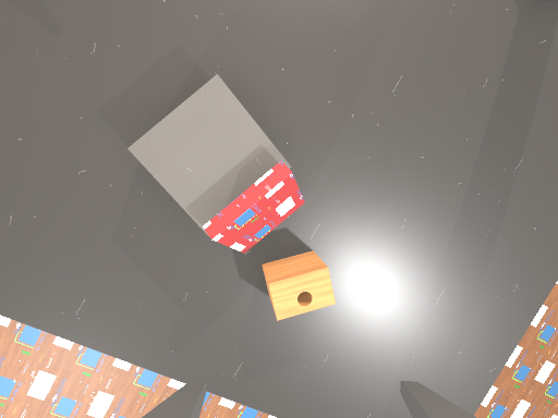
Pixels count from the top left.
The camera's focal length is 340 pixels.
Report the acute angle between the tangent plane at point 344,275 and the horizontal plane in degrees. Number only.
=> 0
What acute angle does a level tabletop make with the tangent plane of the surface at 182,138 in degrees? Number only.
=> 0
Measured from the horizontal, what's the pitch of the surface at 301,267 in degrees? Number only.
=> 90
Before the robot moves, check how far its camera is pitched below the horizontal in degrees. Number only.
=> 77
